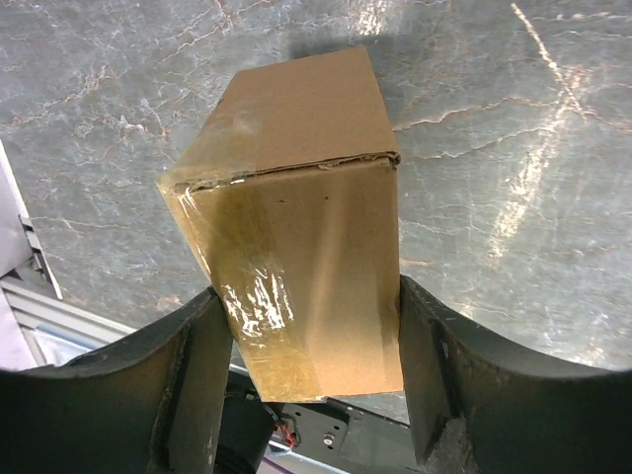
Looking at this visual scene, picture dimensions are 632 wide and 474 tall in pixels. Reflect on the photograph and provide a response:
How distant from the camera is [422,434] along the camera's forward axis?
11.5 cm

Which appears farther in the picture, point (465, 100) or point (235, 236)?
point (465, 100)

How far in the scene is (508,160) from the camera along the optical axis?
20.8 centimetres

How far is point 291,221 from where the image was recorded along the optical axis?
0.107 metres

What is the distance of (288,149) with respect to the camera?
10.7cm

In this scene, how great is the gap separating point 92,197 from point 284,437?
0.307m

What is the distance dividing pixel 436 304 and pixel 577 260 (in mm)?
162

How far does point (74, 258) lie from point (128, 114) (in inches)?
7.22

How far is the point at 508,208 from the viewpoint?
22.2 cm

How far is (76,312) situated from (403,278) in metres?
0.414

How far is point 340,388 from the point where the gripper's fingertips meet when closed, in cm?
4.3

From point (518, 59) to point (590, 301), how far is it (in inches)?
6.10

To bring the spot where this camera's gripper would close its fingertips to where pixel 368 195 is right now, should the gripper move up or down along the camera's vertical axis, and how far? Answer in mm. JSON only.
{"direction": "up", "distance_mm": 31}

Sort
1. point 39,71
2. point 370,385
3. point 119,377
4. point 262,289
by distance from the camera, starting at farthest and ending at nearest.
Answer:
point 39,71 > point 370,385 > point 262,289 > point 119,377

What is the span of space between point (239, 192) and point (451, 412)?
0.075 m

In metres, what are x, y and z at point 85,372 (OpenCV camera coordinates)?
(-0.038, 0.022, 0.061)

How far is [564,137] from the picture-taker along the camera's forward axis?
194 mm

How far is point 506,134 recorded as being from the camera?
0.661 ft

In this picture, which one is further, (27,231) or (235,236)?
(27,231)

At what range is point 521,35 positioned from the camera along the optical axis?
17.7cm

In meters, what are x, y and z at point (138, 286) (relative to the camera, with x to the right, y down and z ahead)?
(-0.173, 0.046, 0.364)

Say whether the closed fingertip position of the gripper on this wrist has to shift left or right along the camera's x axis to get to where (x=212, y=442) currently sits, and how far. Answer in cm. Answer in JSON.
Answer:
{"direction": "left", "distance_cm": 3.1}

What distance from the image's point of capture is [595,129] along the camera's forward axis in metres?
0.188

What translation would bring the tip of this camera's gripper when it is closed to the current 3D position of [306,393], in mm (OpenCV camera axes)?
(-4, 44, 8)

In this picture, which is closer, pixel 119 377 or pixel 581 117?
pixel 119 377

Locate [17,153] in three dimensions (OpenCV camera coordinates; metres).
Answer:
(-0.251, -0.069, 0.315)

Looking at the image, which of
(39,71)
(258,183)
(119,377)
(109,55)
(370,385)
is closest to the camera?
(119,377)
